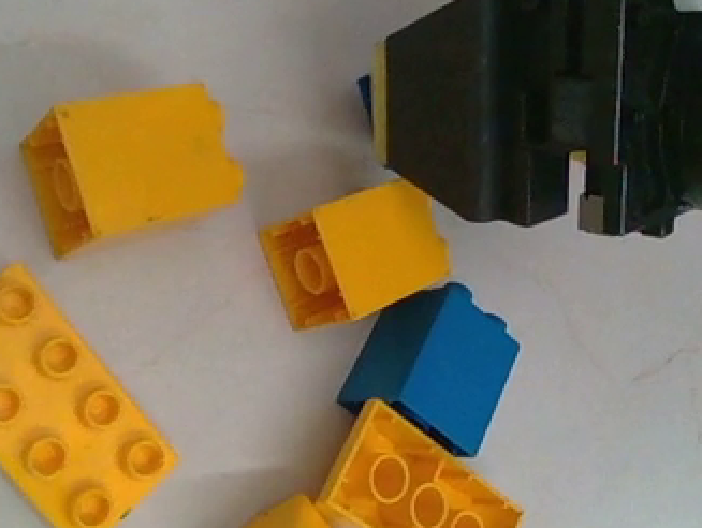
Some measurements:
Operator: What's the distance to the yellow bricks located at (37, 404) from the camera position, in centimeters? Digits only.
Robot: 19.8
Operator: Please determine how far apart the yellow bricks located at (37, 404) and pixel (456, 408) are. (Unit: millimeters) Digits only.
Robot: 110
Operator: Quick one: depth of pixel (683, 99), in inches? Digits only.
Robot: 7.7
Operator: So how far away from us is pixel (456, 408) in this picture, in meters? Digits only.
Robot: 0.239
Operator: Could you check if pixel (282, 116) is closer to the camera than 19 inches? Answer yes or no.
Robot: Yes
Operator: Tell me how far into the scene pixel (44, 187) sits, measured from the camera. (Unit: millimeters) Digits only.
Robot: 211
